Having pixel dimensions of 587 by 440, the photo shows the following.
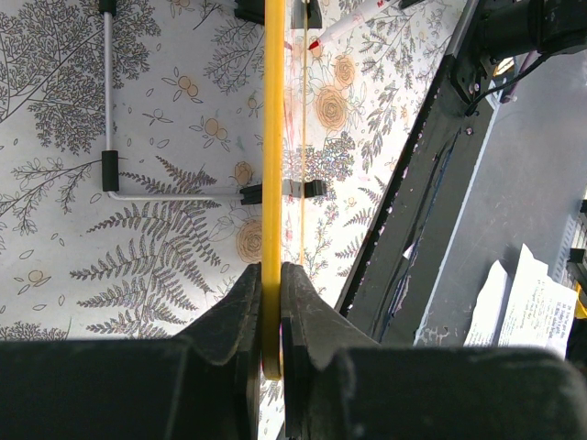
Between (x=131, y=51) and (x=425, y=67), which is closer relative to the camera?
(x=131, y=51)

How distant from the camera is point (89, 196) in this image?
0.250 meters

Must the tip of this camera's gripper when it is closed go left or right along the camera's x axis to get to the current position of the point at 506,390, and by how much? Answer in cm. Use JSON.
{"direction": "right", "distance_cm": 2.4}

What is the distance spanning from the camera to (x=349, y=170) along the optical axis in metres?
0.394

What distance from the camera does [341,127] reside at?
385 mm

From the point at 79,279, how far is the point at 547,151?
2.406 feet

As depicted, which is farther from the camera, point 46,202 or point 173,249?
point 173,249

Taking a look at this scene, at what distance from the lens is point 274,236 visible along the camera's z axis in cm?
11.2

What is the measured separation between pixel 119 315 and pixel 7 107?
0.474 ft

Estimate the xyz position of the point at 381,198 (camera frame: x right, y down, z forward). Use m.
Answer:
(0.093, -0.023, 0.425)

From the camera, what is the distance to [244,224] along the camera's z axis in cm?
32.1

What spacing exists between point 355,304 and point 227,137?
215 mm

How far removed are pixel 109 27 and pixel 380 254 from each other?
0.320 meters

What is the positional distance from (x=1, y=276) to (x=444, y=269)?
45.7cm

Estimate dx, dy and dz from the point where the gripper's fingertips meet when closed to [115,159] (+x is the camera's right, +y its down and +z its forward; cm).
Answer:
(-11.0, -6.0, 10.5)

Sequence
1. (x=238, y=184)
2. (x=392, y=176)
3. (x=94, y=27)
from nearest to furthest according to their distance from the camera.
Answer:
(x=94, y=27), (x=238, y=184), (x=392, y=176)

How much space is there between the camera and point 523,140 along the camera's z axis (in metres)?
0.624

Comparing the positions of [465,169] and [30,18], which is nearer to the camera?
[30,18]

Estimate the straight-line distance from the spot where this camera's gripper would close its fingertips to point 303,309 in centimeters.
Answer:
5.6

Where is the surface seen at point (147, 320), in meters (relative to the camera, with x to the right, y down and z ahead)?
(-0.104, 0.071, 0.275)

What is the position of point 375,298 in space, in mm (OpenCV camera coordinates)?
(88, 84, 425)

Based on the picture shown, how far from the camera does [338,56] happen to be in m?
0.380

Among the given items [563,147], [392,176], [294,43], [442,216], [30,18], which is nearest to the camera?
[30,18]

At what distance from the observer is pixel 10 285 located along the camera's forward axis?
0.225 metres

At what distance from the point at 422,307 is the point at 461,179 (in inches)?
6.92

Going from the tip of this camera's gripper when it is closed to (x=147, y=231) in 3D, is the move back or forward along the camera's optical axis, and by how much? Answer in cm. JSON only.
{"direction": "forward", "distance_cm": 12.4}

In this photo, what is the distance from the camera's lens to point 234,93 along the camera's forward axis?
31.1cm
